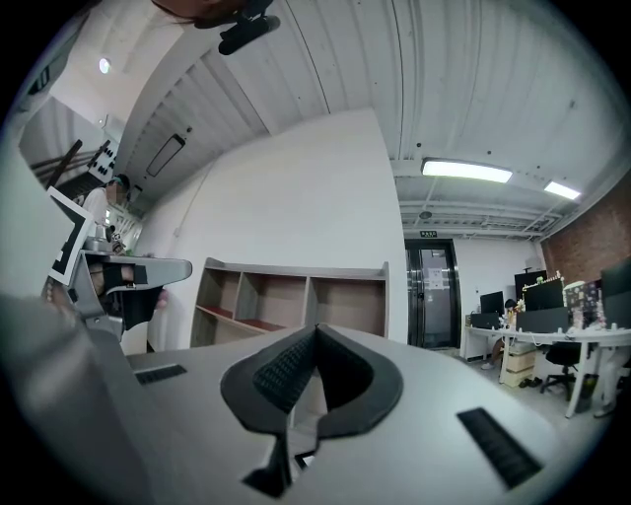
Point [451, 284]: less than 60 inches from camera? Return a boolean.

False

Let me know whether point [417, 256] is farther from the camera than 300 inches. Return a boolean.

False

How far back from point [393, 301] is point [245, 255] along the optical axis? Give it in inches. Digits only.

11.5

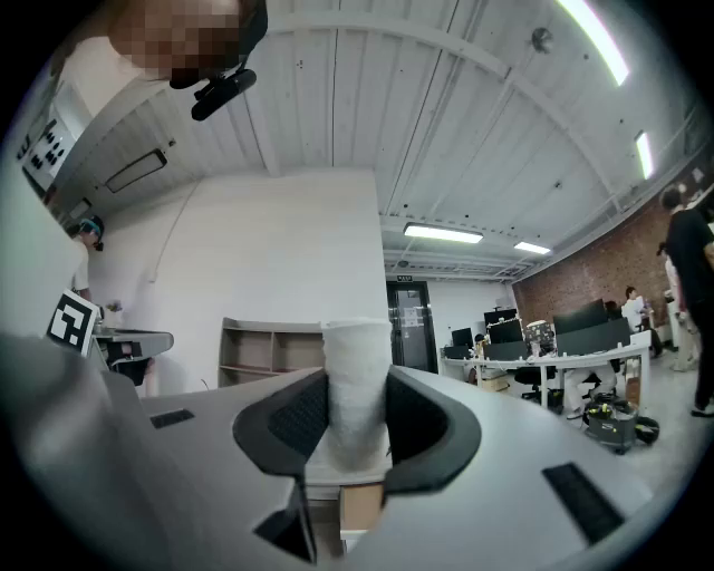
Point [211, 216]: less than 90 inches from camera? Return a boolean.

True

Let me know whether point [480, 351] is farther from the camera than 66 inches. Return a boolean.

True

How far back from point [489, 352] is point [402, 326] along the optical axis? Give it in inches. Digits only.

69.7

